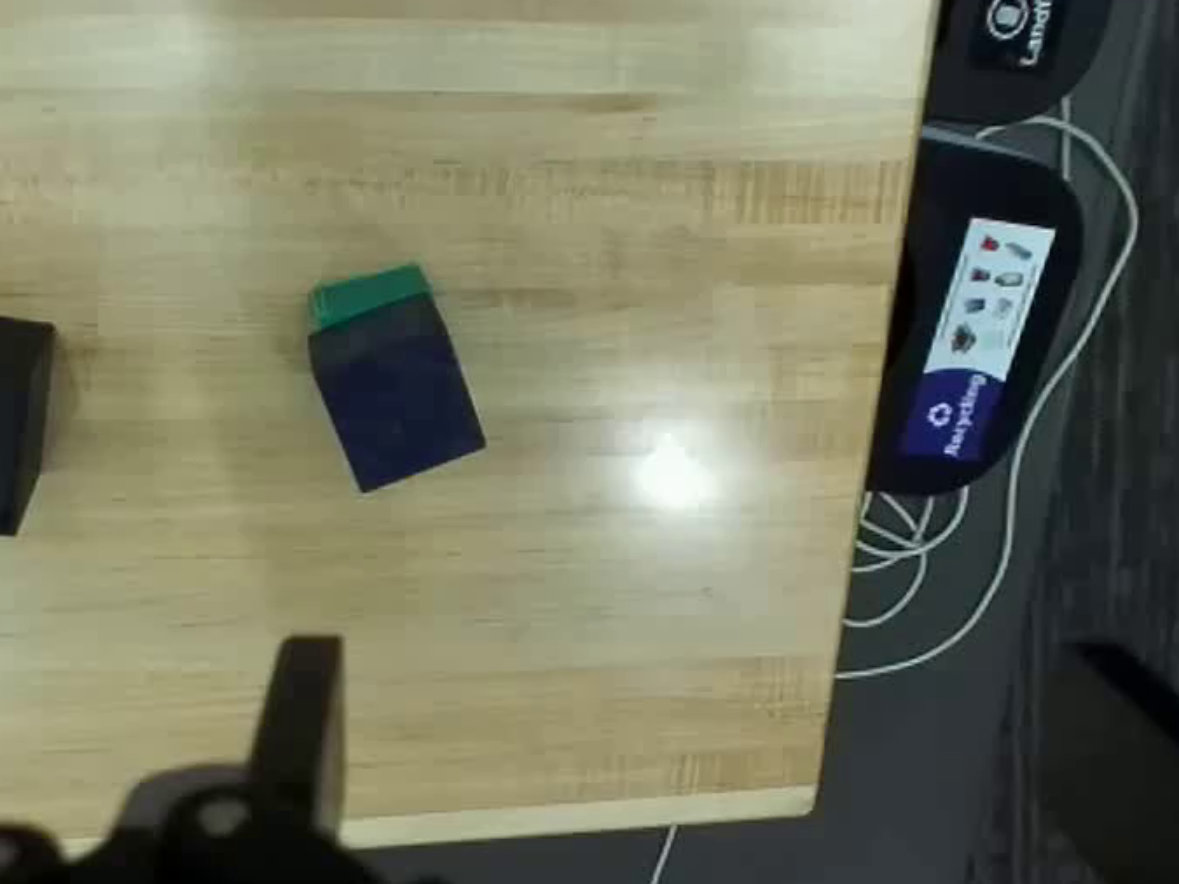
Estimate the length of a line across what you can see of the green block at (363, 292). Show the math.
True span ≈ 4.9 cm
Edge pixels: (309, 312), (421, 273)
Span in pixels = sqrt((421 - 309)^2 + (312 - 273)^2) = 119 px
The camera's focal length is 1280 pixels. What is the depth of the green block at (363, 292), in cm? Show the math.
Depth = focal length * true span / span in pixels = 1280 * 4.9 / 119 = 52.7 cm
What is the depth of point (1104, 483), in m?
1.661
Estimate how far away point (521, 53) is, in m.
0.500
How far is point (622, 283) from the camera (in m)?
0.543
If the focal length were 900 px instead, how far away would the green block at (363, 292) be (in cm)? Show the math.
Depth = focal length * true span / span in pixels = 900 * 4.9 / 119 = 37.1 cm
